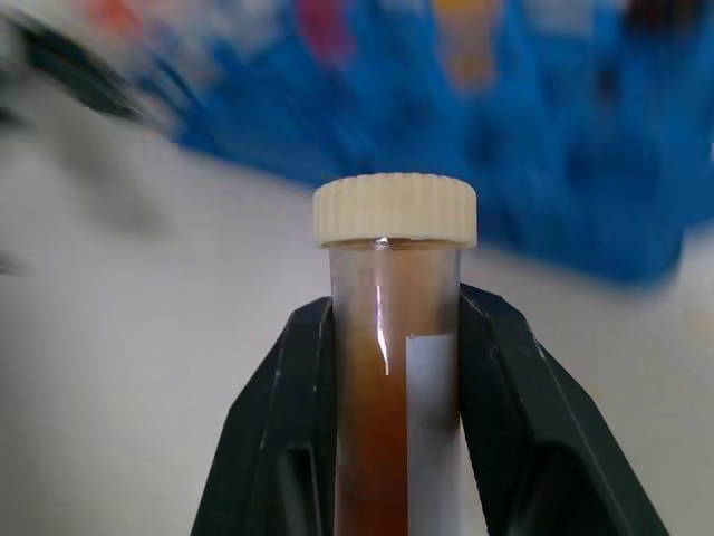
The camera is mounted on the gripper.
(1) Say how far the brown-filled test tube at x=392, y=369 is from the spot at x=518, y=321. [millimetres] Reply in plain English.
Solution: The actual distance between the brown-filled test tube at x=392, y=369 and the spot at x=518, y=321 is close to 24 millimetres.
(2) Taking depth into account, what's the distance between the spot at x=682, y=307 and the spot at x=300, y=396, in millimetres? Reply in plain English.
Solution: The segment joining the spot at x=682, y=307 and the spot at x=300, y=396 has a length of 160 millimetres.
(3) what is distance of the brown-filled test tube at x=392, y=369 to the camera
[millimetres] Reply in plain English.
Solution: Along the camera's viewing axis, the brown-filled test tube at x=392, y=369 is 78 millimetres out.
